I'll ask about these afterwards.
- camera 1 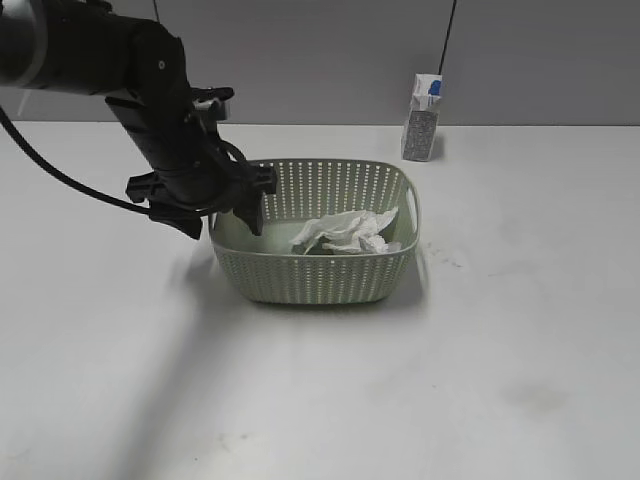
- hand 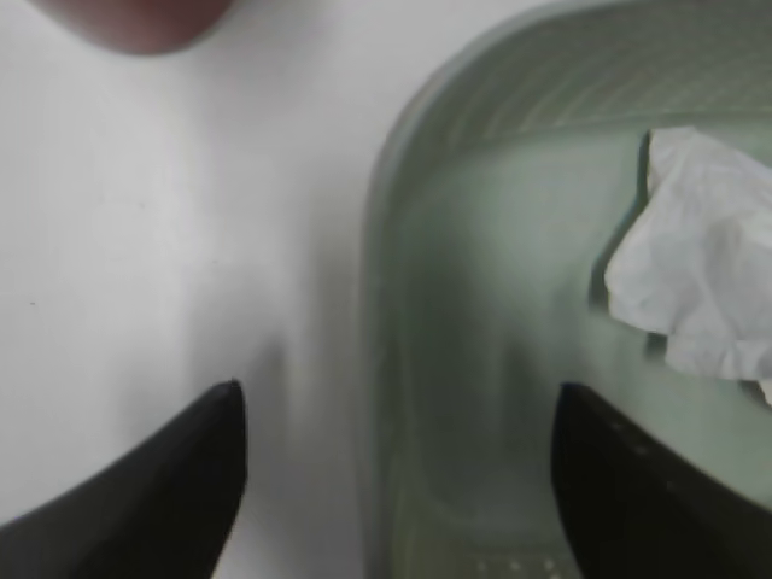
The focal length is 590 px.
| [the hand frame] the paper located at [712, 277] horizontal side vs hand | right |
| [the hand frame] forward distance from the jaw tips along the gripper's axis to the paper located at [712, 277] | 0.037 meters |
